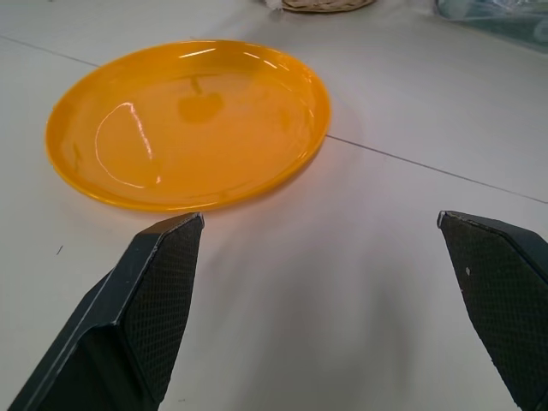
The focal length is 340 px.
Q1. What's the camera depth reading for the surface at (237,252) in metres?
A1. 0.195

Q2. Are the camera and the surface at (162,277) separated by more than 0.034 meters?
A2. Yes

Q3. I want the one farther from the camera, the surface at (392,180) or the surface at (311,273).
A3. surface at (392,180)

